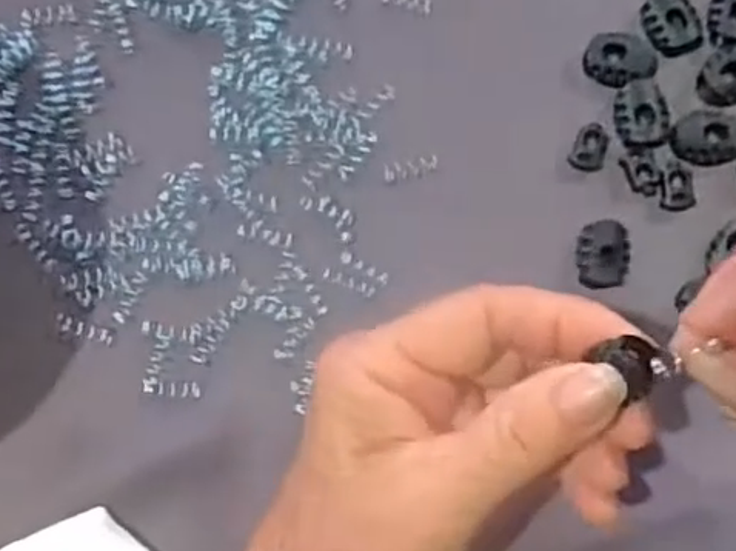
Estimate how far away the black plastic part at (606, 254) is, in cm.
29.0
